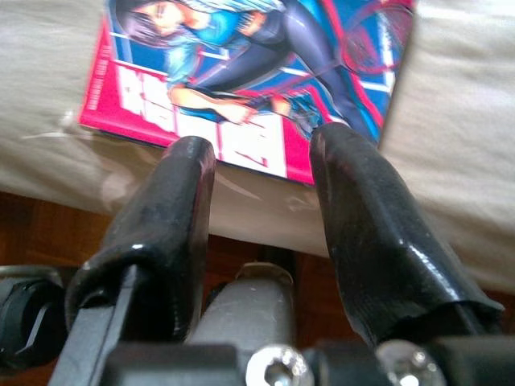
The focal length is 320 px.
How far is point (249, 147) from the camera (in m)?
0.223
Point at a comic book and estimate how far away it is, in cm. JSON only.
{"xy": [245, 75], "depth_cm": 22.3}
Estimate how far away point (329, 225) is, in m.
0.085
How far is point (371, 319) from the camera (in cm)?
6.5
